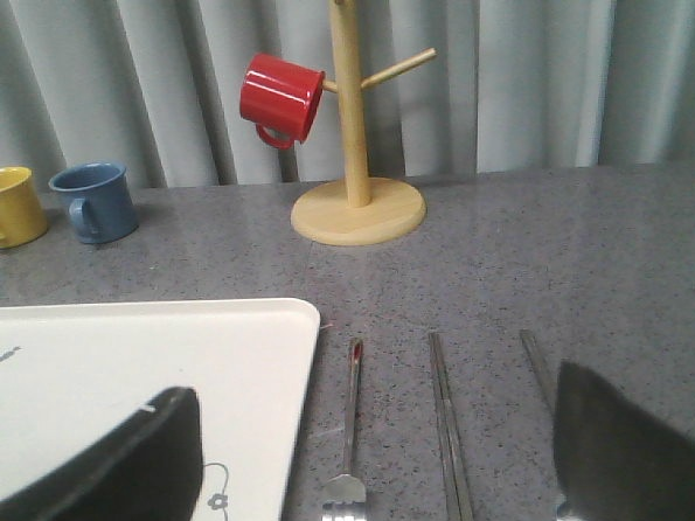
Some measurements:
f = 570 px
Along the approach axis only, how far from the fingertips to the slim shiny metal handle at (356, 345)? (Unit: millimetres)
299 millimetres
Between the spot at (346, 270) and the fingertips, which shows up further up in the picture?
The spot at (346, 270)
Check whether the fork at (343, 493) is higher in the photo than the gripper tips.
No
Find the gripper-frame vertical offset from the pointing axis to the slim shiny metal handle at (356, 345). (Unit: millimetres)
Down 143 millimetres
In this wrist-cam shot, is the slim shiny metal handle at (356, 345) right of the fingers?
No
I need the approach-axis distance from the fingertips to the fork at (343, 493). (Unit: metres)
0.17 metres
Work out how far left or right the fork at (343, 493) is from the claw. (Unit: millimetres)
Left 19 millimetres
